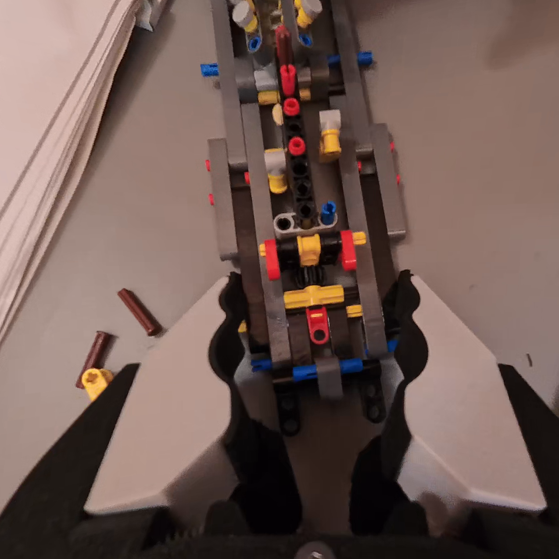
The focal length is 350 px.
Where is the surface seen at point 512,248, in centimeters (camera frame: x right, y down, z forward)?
(10.2, -1.3, 14.5)

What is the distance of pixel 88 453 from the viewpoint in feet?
0.231

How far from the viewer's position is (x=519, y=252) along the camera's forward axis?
5.68 inches

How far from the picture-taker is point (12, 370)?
157mm

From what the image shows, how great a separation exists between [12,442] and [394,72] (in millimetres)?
232

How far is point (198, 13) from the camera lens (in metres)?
0.198

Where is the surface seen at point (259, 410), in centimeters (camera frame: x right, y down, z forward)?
(-0.8, 5.3, 14.0)

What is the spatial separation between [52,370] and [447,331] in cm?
15.5

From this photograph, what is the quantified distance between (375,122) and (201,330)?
0.129 m

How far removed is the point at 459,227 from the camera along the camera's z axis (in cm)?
15.1

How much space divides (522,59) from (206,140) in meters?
0.156

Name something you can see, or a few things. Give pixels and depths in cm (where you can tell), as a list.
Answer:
- open white paper instruction booklet (36, 80): 18.2 cm
- long dark-grey lego chassis (300, 171): 13.6 cm
- small yellow connector (95, 380)

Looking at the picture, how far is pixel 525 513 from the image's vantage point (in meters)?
0.051

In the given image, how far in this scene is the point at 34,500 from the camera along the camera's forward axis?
0.063 m

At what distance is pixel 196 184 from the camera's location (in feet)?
0.564
